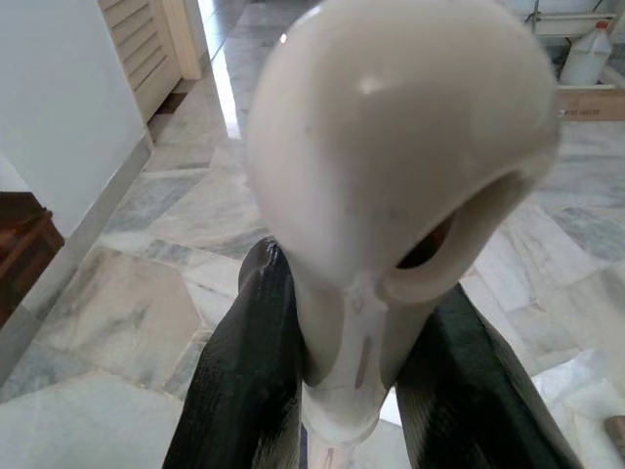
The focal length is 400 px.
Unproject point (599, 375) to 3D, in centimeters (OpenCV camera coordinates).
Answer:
(59.1, 29.2, 83.8)

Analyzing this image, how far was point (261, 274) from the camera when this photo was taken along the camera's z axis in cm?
7.0

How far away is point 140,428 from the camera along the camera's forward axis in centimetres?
81.1

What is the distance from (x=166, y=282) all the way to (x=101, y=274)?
0.651 ft

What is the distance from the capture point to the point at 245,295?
2.65 inches

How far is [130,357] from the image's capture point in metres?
0.906

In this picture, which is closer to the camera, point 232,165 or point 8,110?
point 8,110

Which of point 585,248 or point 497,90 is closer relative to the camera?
point 497,90

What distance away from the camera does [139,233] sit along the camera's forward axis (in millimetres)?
1182

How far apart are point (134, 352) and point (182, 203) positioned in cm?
51.2

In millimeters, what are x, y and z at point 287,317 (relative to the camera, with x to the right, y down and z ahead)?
(-5, 13, 64)

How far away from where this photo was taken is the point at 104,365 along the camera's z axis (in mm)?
897

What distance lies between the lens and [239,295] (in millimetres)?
70

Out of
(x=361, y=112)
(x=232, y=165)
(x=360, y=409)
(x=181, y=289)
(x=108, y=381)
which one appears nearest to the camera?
(x=361, y=112)

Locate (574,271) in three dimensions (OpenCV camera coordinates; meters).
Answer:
(0.662, 0.088, 1.024)

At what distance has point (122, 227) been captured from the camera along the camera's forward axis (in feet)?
3.952

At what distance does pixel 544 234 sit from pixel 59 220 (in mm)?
1330

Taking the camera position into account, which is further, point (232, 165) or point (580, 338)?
point (232, 165)

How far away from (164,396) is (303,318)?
908mm

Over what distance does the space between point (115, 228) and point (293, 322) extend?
1.295m

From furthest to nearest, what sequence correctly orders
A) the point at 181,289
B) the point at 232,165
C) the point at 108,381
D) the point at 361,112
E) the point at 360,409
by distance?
the point at 232,165
the point at 181,289
the point at 108,381
the point at 360,409
the point at 361,112

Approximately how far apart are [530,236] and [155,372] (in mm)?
1030

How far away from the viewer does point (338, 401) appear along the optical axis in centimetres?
8.0
